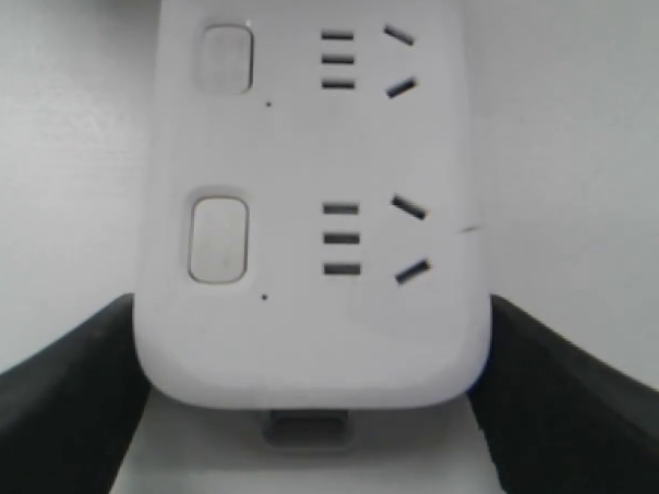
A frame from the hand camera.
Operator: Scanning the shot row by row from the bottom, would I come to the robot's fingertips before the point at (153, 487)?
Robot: no
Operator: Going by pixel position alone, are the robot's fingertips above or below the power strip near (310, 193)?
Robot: below
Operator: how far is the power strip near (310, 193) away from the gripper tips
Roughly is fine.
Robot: about 4 cm
